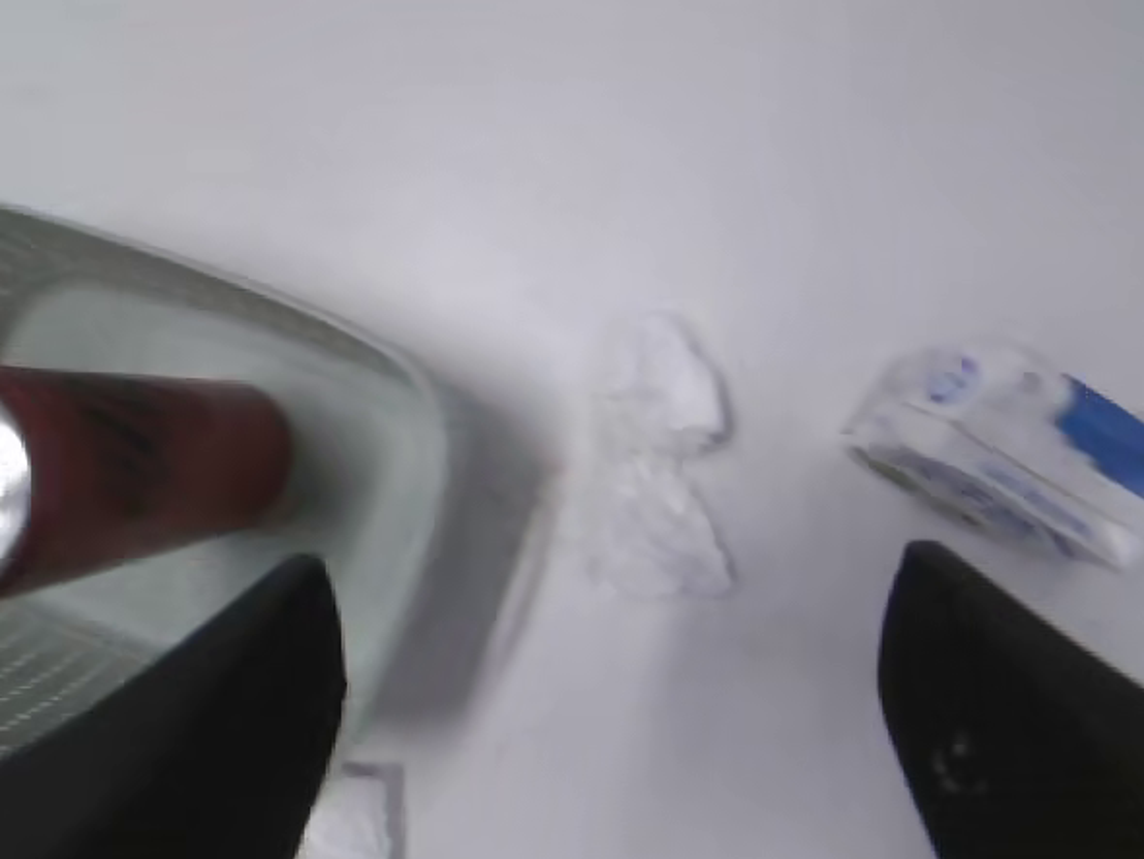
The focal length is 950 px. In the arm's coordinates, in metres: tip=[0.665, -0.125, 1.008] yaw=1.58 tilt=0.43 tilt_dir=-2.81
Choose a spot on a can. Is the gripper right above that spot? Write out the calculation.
Can: pixel (136, 477)
Spot straight below the gripper: (693, 490)
Gap right in the picture ≈ -0.136 m
Gap up in the picture ≈ 0.011 m
Picture right, in the arm's axes = (cos(yaw), sin(yaw)) = (cos(1.58), sin(1.58)) = (-0.009, 1.000)
Picture up, in the arm's axes = (-sin(yaw), cos(yaw)) = (-1.000, -0.009)
Move = gap right · picture right + gap up · picture up = -0.136 · (-0.009, 1.000) + 0.011 · (-1.000, -0.009) = (-0.010, -0.136) m
New position = tip + move = (0.665, -0.125) + (-0.010, -0.136) = (0.655, -0.261) m
Length of the move = √((-0.010)² + (-0.136)²) = 0.136 m
Lined up (within 0.02 m)? 0.136 ≥ 0.02, so no
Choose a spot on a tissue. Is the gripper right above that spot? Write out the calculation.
Tissue: pixel (656, 466)
Spot straight below the gripper: (693, 490)
Gap right in the picture ≈ -0.012 m
Gap up in the picture ≈ 0.009 m
Picture right, in the arm's axes = (cos(yaw), sin(yaw)) = (cos(1.58), sin(1.58)) = (-0.009, 1.000)
Picture up, in the arm's axes = (-sin(yaw), cos(yaw)) = (-1.000, -0.009)
Move = gap right · picture right + gap up · picture up = -0.012 · (-0.009, 1.000) + 0.009 · (-1.000, -0.009) = (-0.009, -0.012) m
New position = tip + move = (0.665, -0.125) + (-0.009, -0.012) = (0.656, -0.137) m
Length of the move = √((-0.009)² + (-0.012)²) = 0.015 m
Lined up (within 0.02 m)? 0.015 < 0.02, so yes
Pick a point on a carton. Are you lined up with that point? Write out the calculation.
Carton: pixel (1028, 456)
Spot straight below the gripper: (693, 490)
Gap right in the picture ≈ 0.087 m
Gap up in the picture ≈ 0.015 m
Picture right, in the arm's axes = (cos(yaw), sin(yaw)) = (cos(1.58), sin(1.58)) = (-0.009, 1.000)
Picture up, in the arm's axes = (-sin(yaw), cos(yaw)) = (-1.000, -0.009)
Move = gap right · picture right + gap up · picture up = 0.087 · (-0.009, 1.000) + 0.015 · (-1.000, -0.009) = (-0.016, 0.087) m
New position = tip + move = (0.665, -0.125) + (-0.016, 0.087) = (0.649, -0.038) m
Length of the move = √((-0.016)² + 0.087²) = 0.088 m
Lined up (within 0.02 m)? 0.088 ≥ 0.02, so no
